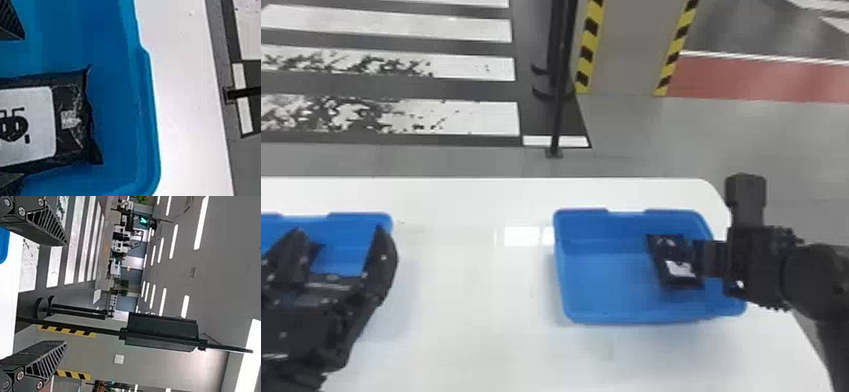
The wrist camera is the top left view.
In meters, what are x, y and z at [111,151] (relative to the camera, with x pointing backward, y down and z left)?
(-0.251, 0.047, 0.017)

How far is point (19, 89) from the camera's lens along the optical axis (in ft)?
0.697

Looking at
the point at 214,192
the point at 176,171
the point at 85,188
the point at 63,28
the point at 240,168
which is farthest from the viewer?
the point at 240,168

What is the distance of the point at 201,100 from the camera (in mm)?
381

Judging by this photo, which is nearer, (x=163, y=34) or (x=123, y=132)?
(x=123, y=132)

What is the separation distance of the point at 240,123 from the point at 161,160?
1518mm

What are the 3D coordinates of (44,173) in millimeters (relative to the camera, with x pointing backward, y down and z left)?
(-247, 66, 75)

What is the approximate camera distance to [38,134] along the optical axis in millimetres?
219

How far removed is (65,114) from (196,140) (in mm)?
194

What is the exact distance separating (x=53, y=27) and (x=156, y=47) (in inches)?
4.96

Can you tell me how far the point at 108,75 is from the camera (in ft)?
0.825

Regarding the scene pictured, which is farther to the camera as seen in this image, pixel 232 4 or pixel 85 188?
pixel 232 4

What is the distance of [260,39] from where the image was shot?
1937mm

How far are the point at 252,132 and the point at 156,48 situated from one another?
63.75 inches

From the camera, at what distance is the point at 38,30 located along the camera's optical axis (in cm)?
26.3

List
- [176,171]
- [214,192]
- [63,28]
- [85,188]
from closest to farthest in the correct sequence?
[85,188], [63,28], [176,171], [214,192]

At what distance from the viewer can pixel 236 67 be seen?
5.742 feet

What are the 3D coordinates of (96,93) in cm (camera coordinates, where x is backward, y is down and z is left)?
(-26.3, -0.3, 3.1)

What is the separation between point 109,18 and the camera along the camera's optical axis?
248 mm

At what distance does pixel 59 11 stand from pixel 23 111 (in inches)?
4.41

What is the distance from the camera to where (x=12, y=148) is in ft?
0.680

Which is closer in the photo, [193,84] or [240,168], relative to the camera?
[193,84]

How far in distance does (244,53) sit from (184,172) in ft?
5.387
